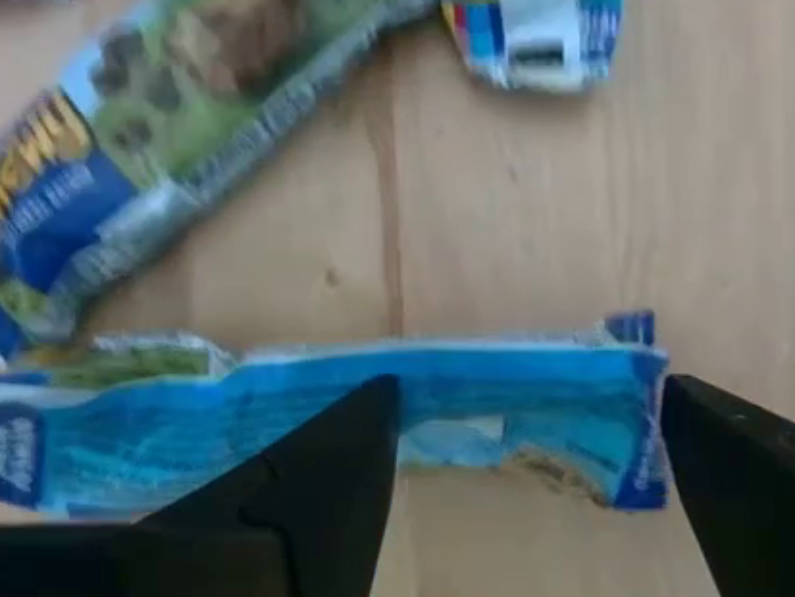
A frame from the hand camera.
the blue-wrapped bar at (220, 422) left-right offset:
Left 55 mm
